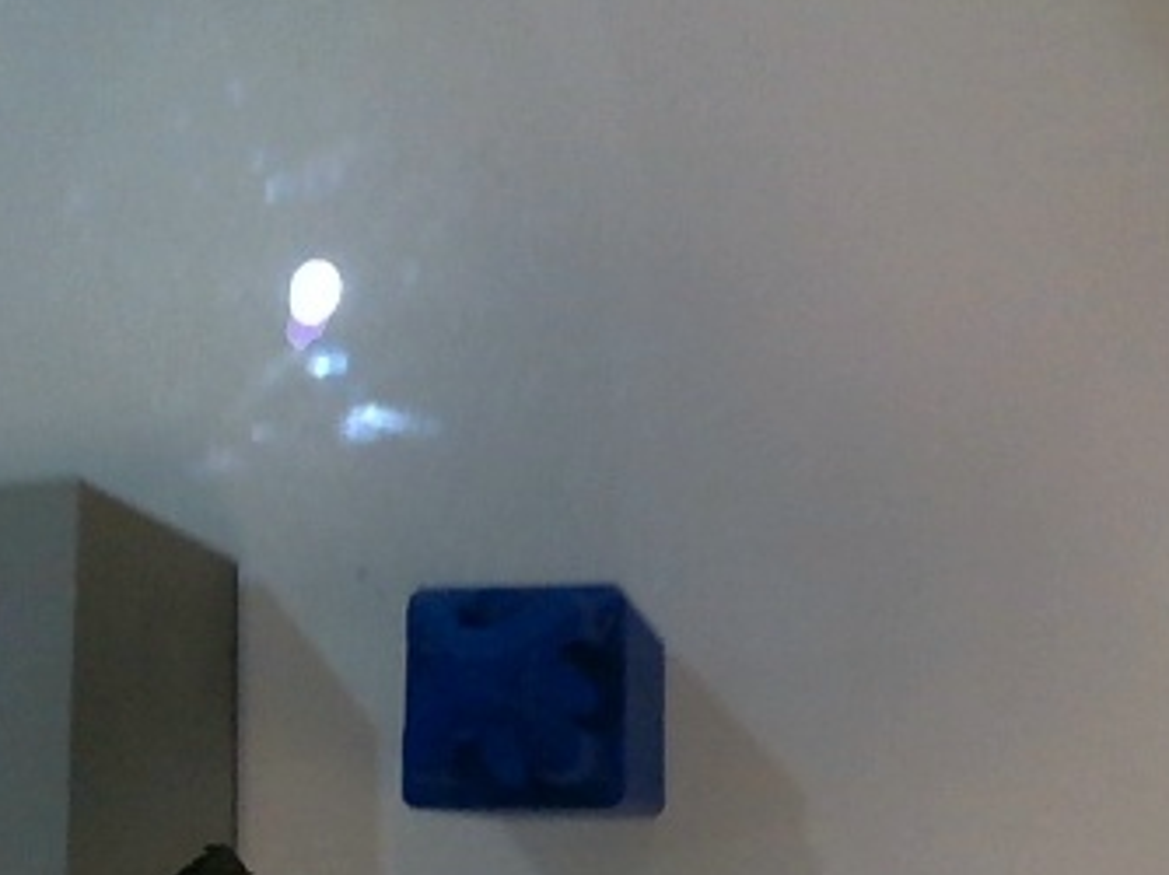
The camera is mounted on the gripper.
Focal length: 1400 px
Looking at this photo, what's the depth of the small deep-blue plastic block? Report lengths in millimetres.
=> 278 millimetres
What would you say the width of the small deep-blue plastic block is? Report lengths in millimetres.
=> 44 millimetres
